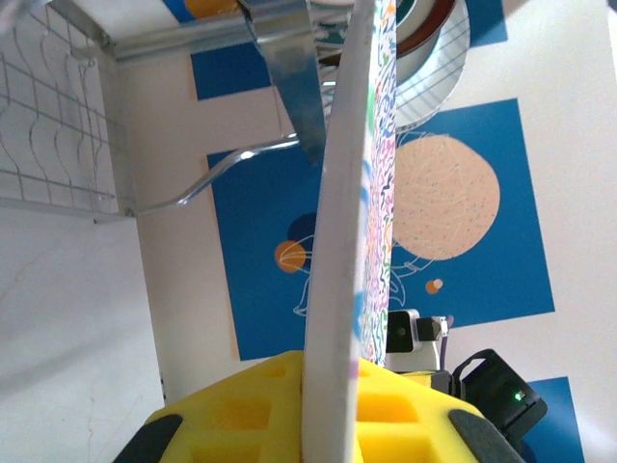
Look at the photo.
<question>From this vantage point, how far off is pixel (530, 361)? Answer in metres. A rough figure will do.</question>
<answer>0.72 m</answer>
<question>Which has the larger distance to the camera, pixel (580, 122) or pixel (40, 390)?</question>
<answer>pixel (580, 122)</answer>
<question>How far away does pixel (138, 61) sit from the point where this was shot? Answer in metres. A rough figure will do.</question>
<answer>0.76 m</answer>
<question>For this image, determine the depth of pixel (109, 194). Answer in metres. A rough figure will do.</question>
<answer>0.55 m</answer>
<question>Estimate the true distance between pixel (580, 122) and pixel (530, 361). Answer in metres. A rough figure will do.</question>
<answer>0.47 m</answer>
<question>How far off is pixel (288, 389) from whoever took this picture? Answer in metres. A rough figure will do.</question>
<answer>0.07 m</answer>
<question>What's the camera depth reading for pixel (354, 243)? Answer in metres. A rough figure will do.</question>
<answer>0.07 m</answer>
